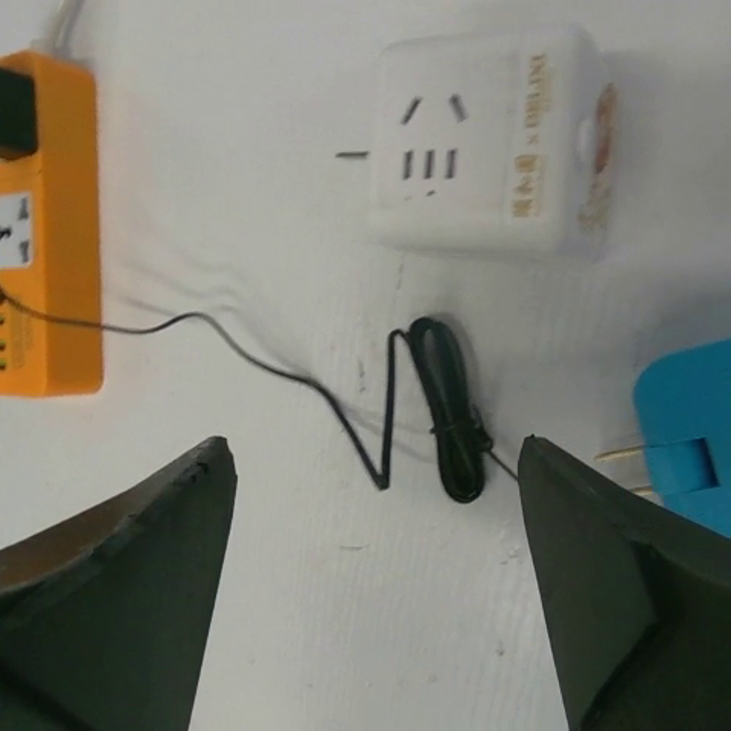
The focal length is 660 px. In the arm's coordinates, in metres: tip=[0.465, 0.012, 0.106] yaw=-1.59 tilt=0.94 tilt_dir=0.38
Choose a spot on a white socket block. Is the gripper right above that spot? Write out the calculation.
White socket block: pixel (498, 102)
Spot straight below the gripper: (504, 413)
Error right in the image ≈ 0.017 m
Error up in the image ≈ 0.084 m
Image right, in the arm's axes = (cos(yaw), sin(yaw)) = (cos(-1.59), sin(-1.59)) = (-0.019, -1.000)
Image up, in the arm's axes = (-sin(yaw), cos(yaw)) = (1.000, -0.019)
Move = error right * image right + error up * image up = 0.017 * (-0.019, -1.000) + 0.084 * (1.000, -0.019) = (0.084, -0.019) m
Target = tip + move = (0.465, 0.012) + (0.084, -0.019) = (0.549, -0.007) m
Distance to move = sqrt(0.084^2 + (-0.019)^2) = 0.086 m
Lined up (within 0.02 m)? 0.086 >= 0.02, so no
